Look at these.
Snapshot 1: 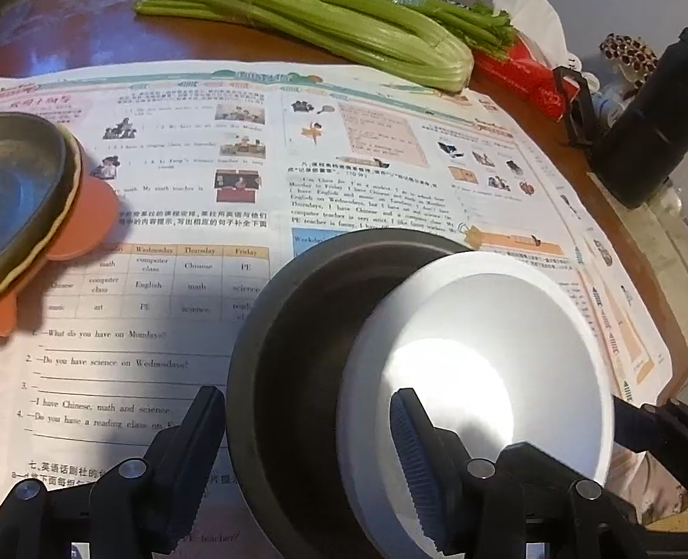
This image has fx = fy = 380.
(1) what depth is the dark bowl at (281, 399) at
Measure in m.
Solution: 0.12
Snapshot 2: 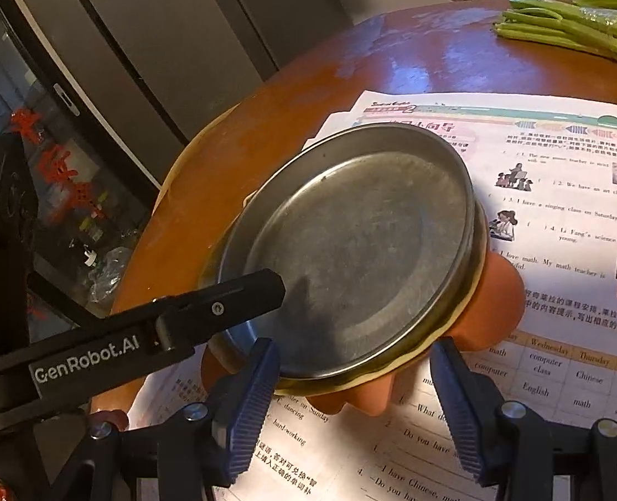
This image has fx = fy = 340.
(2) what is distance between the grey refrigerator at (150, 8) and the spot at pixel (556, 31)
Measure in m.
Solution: 0.97
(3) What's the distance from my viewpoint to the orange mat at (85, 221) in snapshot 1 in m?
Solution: 0.13
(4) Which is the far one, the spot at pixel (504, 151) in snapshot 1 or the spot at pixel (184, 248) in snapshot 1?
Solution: spot at pixel (504, 151) in snapshot 1
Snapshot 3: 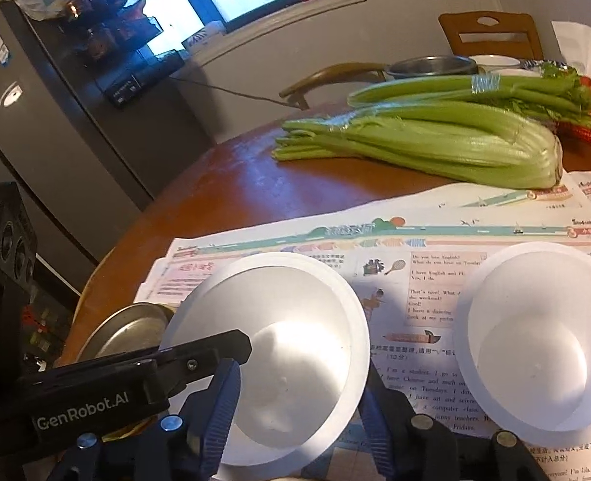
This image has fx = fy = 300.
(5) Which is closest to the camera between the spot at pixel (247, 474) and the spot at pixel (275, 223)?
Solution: spot at pixel (247, 474)
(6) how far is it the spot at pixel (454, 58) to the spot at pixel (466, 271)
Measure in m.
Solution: 0.47
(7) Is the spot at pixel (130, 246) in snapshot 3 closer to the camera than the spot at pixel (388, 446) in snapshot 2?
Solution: nope
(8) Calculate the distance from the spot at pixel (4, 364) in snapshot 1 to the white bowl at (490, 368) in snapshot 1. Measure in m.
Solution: 0.21
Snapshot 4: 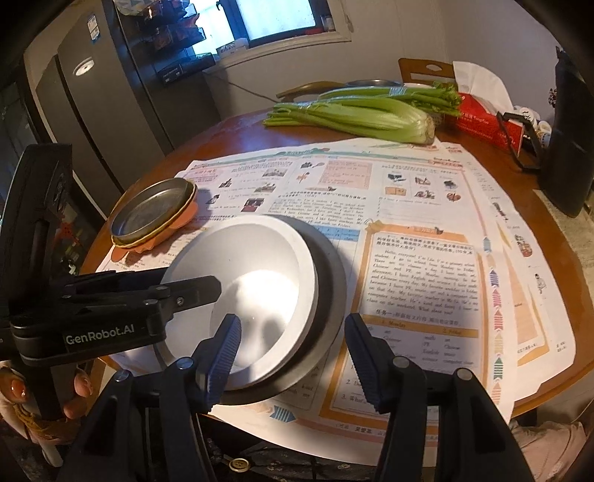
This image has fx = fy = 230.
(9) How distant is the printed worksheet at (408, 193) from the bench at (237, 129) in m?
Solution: 0.53
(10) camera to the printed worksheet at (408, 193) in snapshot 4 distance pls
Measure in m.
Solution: 0.23
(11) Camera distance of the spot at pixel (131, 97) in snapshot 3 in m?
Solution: 0.82
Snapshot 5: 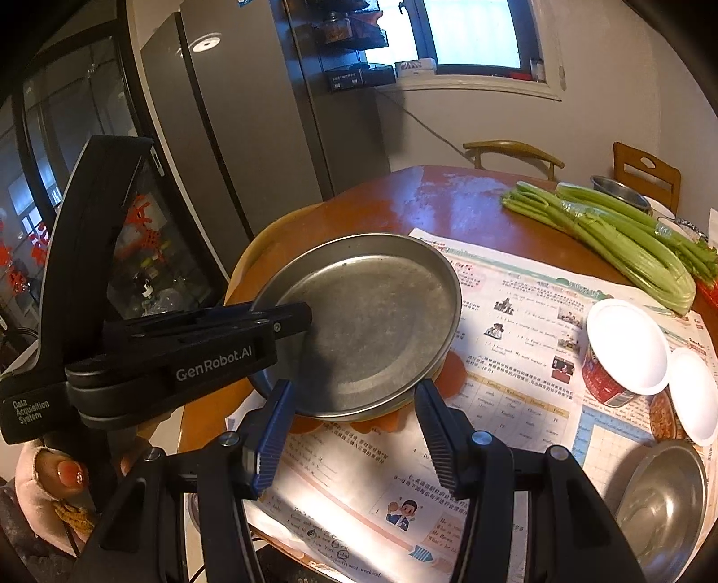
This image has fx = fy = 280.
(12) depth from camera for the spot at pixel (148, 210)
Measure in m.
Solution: 1.14
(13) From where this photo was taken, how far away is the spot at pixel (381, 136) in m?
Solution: 1.21
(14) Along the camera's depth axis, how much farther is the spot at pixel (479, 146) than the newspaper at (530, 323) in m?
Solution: 0.79
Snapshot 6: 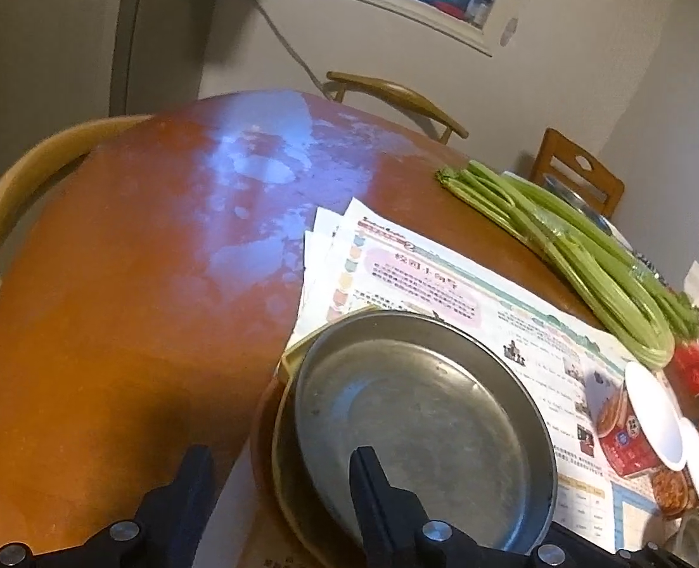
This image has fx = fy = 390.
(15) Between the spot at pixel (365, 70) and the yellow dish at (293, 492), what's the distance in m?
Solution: 1.37
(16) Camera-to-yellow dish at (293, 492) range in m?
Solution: 0.12
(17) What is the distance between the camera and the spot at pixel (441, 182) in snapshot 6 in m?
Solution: 0.53
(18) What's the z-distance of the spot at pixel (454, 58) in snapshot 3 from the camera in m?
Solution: 0.42
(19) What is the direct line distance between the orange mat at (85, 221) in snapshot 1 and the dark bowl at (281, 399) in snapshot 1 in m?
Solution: 0.11
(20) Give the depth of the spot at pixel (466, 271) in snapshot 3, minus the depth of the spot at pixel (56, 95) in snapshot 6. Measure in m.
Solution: -0.39
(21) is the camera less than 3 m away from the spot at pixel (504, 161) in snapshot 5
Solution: yep
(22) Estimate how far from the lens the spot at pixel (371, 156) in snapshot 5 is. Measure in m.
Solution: 1.17
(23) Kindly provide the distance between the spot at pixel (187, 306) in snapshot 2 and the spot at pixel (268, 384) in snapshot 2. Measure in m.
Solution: 0.04
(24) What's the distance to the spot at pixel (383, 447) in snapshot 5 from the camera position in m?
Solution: 0.20
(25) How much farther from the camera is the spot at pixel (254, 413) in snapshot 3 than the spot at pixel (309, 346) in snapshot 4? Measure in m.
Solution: 0.03
